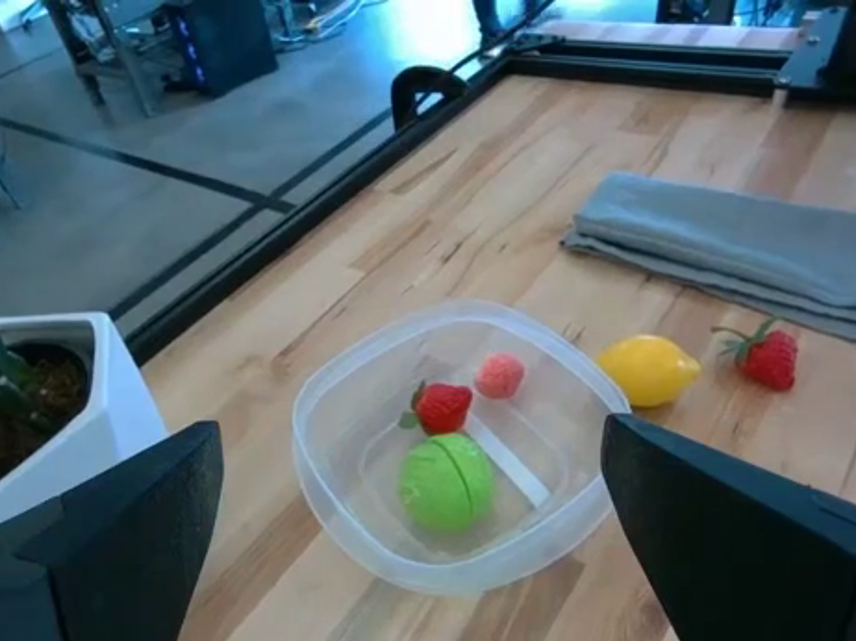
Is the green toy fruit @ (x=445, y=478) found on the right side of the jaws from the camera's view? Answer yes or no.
Yes
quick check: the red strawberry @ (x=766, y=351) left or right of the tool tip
right
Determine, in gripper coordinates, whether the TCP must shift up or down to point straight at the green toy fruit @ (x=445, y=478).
down
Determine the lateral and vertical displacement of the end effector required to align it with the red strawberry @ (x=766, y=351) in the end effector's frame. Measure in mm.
235 to the right; 72 down
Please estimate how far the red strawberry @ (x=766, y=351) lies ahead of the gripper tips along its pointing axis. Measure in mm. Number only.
235
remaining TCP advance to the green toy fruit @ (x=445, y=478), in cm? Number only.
17.2
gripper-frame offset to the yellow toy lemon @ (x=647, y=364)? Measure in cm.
16.2 to the right; 7.8 down; 23.0 forward
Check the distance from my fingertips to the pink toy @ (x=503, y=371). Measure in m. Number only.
0.290
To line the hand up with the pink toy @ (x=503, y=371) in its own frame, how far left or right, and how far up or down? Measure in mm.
85 to the right; 96 down
